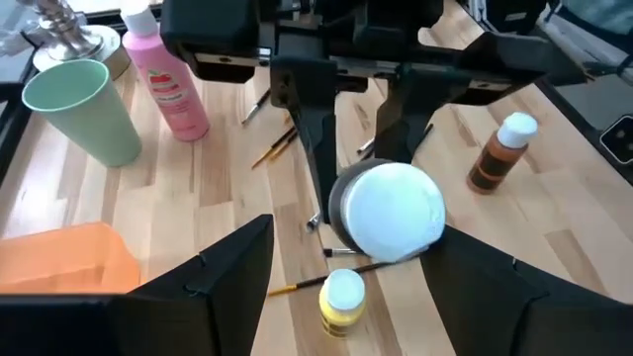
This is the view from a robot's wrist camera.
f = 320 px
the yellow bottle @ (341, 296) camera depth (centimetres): 20.7
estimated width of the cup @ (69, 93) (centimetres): 7.8
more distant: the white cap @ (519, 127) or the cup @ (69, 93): cup
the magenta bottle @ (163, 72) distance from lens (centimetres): 33.7
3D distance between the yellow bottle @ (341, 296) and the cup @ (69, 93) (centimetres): 37.9
